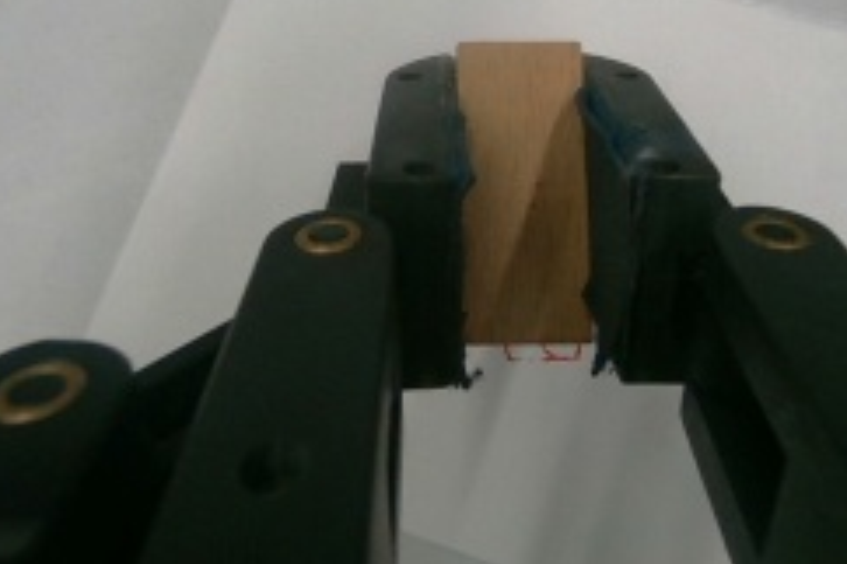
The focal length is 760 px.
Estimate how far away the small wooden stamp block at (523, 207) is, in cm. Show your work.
Actual span: about 3.9 cm
Edge pixels: (520, 42), (527, 339)
Apparent span = sqrt((527 - 520)^2 + (339 - 42)^2) = 297 px
Distance from the camera = focal length * actual span / apparent span = 760 * 3.9 / 297 = 10.0 cm
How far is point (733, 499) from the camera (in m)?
0.073
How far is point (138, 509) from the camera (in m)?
0.063
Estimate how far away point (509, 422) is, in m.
0.125
